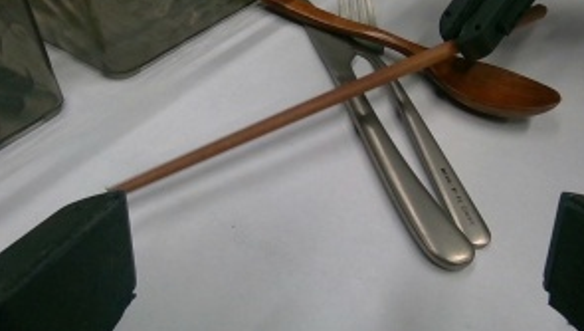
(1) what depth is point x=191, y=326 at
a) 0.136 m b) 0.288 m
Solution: a)
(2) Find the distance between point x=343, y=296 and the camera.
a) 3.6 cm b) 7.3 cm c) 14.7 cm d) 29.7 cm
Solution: c)
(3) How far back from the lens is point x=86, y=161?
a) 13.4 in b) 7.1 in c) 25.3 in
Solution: b)
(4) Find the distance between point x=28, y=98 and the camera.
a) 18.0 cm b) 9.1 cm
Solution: a)
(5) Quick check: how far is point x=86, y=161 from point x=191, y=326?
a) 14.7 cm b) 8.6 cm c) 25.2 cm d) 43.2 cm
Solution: b)
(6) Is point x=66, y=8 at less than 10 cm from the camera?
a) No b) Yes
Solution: a)
